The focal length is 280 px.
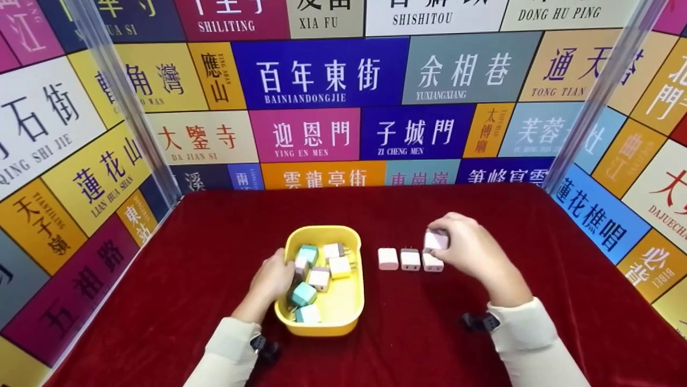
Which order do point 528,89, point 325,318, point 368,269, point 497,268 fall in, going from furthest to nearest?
point 528,89, point 368,269, point 325,318, point 497,268

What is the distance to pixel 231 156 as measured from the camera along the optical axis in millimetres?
842

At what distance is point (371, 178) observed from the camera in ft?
2.90

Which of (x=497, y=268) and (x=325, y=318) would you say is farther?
(x=325, y=318)

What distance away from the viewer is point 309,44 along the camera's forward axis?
64.7 centimetres

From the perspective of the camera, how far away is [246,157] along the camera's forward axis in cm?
84.3

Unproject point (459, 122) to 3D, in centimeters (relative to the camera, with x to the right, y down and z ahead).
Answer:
(33.8, -20.8, 77.7)

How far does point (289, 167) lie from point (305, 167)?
0.05 m

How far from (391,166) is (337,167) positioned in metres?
0.17

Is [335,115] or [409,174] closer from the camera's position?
[335,115]

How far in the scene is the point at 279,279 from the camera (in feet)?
1.69

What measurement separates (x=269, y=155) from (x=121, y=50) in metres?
0.41

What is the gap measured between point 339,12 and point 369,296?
0.60 metres

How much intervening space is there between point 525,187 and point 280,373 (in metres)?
0.82

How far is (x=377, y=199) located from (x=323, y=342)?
1.384 feet

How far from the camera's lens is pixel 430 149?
0.83m

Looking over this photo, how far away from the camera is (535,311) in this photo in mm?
374

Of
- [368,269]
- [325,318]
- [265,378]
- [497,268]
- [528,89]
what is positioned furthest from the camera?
[528,89]

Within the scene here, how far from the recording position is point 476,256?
42.4 centimetres

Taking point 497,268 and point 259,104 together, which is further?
point 259,104

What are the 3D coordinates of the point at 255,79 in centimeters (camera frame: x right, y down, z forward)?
(-20.1, -29.3, 70.1)

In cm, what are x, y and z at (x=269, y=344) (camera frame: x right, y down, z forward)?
(-11.8, 25.7, 49.8)

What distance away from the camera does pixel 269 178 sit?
89.0 cm
